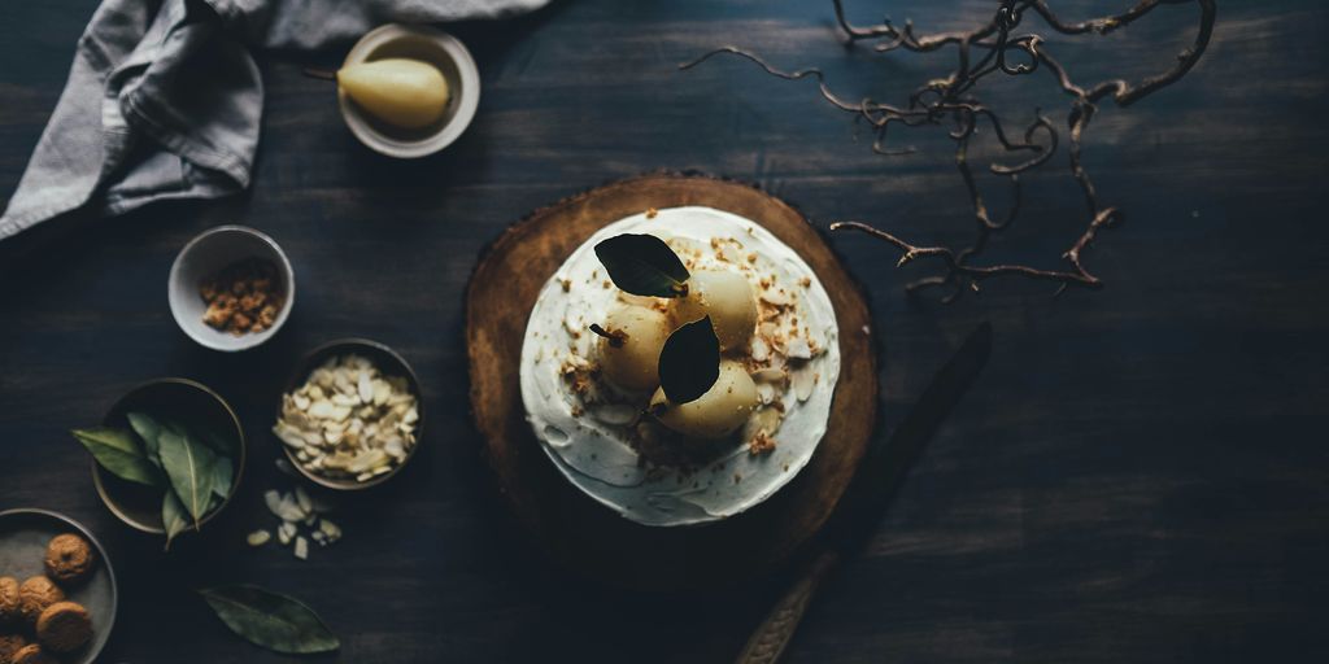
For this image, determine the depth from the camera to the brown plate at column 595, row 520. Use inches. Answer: Depth: 35.9 inches.
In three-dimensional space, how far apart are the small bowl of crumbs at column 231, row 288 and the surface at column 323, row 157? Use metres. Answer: Looks like 0.109 metres.
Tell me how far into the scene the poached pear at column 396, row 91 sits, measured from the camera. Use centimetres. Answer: Close to 91.8 centimetres.
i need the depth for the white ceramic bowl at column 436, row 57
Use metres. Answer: Looks like 0.954 metres.
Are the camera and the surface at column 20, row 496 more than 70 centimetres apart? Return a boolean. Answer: true
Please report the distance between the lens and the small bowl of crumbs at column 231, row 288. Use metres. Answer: Approximately 0.940 metres.
